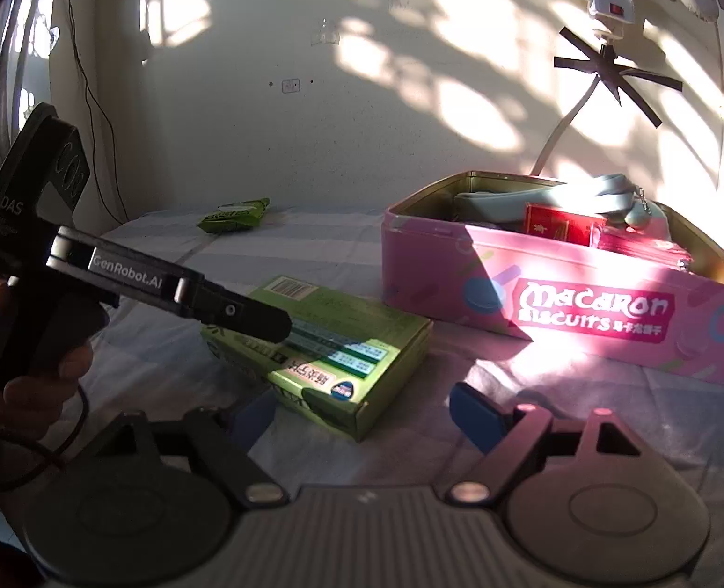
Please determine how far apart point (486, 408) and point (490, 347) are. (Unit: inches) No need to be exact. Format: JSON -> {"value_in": 5}
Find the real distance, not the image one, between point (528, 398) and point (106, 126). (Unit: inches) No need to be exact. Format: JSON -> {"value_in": 39}
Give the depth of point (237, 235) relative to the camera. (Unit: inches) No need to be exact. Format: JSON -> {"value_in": 18}
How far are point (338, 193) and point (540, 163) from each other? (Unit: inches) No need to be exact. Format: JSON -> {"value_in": 13}
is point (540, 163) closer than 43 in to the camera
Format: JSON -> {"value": true}
